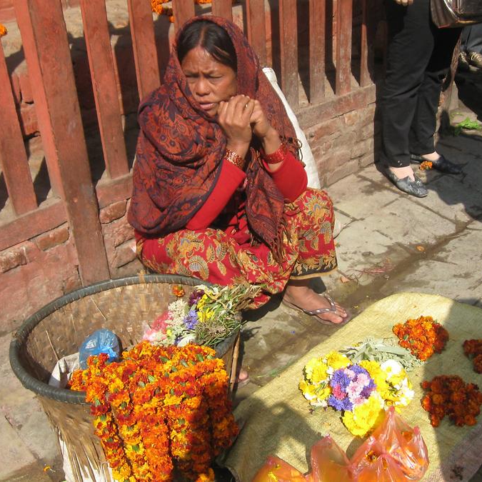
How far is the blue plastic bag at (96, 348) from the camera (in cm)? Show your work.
Edge pixels: (79, 349), (121, 349)
True span ≈ 19.0 cm
Span in the image = 121 - 79 = 42 px
Focal length ≈ 620 px
Depth = focal length · true span / span in the image = 620 · 19.0 / 42 = 280.5 cm
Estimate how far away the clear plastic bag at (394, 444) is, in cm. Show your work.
Edge pixels: (349, 461), (429, 461)
True span ≈ 32.1 cm
Span in the image = 429 - 349 = 80 px
Depth = focal length · true span / span in the image = 620 · 32.1 / 80 = 248.8 cm
